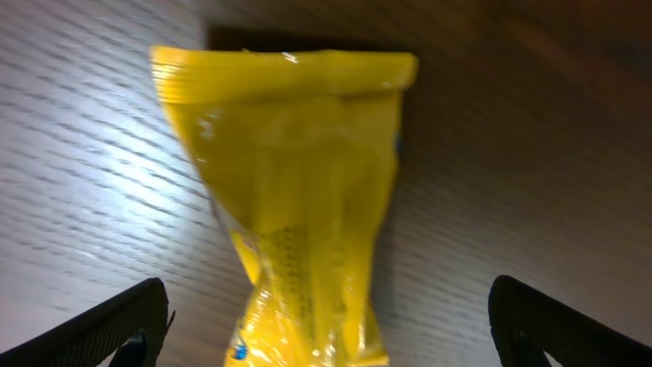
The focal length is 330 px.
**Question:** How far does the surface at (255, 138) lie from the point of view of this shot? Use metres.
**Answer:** 0.084m

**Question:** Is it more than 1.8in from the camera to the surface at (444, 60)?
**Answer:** yes

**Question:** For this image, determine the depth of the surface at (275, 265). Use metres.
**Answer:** 0.091m

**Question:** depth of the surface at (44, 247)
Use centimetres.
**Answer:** 11.6cm

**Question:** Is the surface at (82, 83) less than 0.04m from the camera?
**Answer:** no

